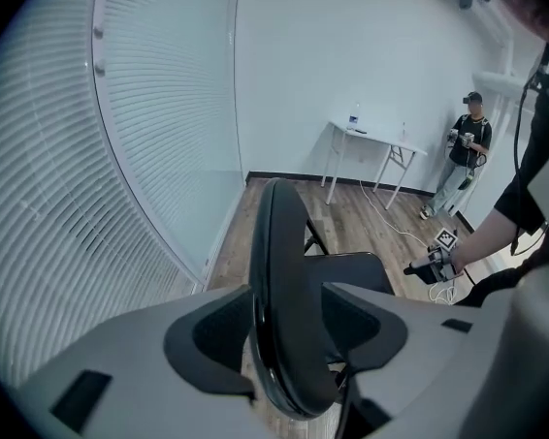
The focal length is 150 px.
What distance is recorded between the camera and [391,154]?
131.4cm

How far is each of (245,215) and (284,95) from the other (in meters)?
1.227

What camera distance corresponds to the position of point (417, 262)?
1.039 ft

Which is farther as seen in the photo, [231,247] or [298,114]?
[298,114]

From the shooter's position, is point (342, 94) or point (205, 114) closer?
point (205, 114)

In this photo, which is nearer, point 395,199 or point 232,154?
point 232,154

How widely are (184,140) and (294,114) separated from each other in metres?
1.144

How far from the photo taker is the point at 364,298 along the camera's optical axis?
0.058 m

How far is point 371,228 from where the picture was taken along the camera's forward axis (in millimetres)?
1252

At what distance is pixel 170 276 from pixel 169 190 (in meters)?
0.383

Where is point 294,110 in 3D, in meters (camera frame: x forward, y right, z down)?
(1.240, 0.181, -1.084)

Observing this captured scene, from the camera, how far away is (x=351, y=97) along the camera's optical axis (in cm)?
106.6

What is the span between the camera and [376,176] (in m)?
1.662

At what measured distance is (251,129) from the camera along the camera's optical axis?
4.618ft

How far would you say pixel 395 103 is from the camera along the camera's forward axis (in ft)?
3.253

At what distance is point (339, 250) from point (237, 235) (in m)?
0.829

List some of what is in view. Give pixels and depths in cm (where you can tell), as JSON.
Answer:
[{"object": "standing person", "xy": [468, 151]}, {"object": "white folding table", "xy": [376, 139], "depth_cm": 88.3}]

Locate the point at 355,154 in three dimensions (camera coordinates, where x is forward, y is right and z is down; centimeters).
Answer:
(149.5, 95.5, -77.7)
